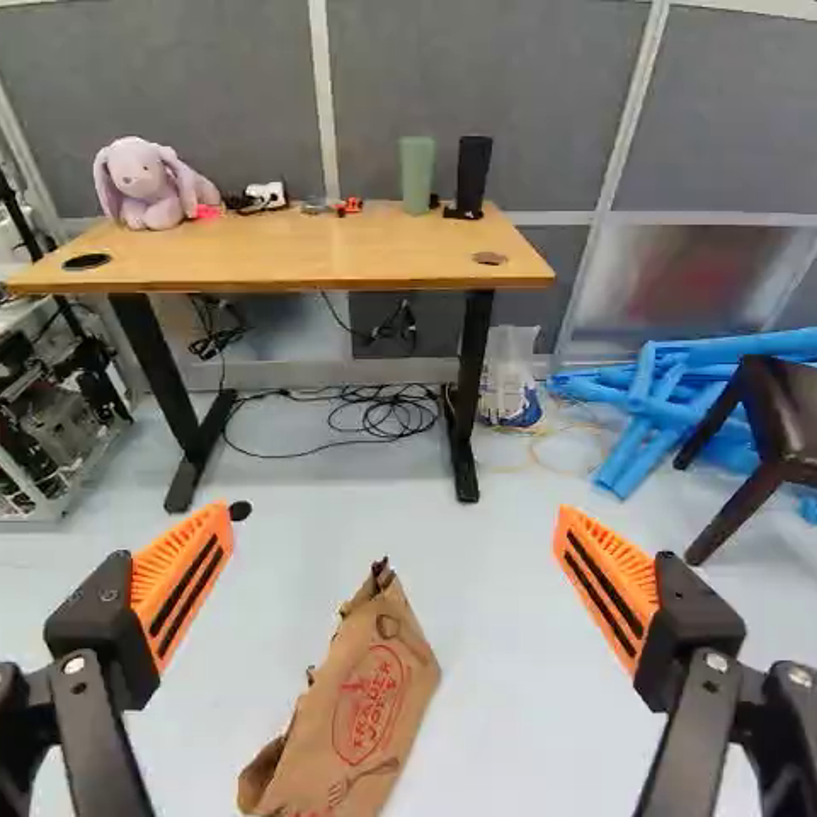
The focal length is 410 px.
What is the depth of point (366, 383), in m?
1.709
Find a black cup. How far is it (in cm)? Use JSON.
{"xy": [470, 172], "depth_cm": 110.7}
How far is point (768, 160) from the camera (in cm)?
132.8
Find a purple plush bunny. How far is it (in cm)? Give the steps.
Pixel: (150, 182)
Opposite edges: (101, 203), (187, 165)
Size in pixels = sqrt((187 - 101)**2 + (203 - 165)**2) = 94 px
Actual size ~ 21.9 cm
Distance = focal length * actual size / size in pixels = 410 * 21.9 / 94 = 95.5 cm
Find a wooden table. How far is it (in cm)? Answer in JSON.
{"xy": [298, 256], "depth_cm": 86.8}
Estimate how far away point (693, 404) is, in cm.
138.0
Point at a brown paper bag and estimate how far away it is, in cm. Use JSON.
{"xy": [363, 700], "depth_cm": 68.7}
